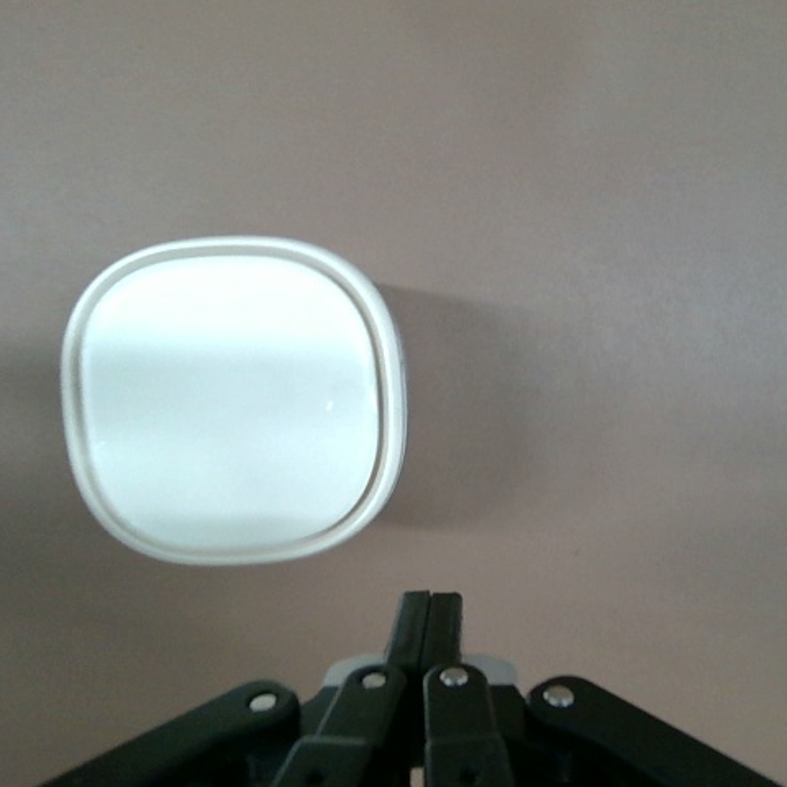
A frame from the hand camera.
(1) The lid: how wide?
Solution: About 13.0 cm
